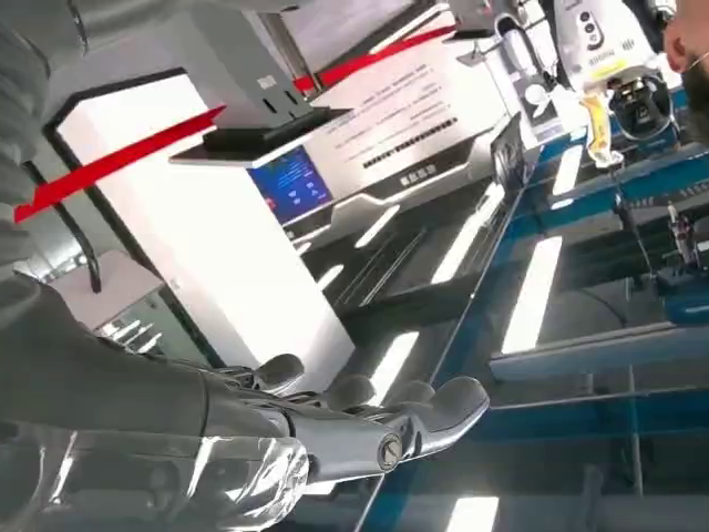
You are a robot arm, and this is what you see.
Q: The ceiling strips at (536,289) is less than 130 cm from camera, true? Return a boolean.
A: False
